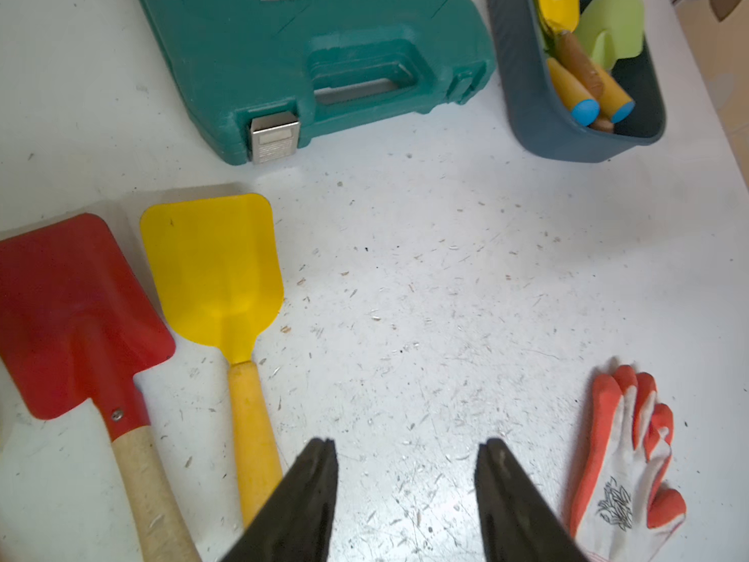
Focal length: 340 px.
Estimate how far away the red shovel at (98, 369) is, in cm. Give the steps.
Real span ≈ 17.2 cm
Edges: (23, 234), (186, 527)
Span in the image = √((186 − 23)² + (527 − 234)²) = 335 px
Distance = focal length × real span ÷ span in the image = 340 × 17.2 ÷ 335 = 17.5 cm
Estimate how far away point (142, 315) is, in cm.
20.2
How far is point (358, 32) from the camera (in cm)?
24.5
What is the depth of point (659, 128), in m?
0.349
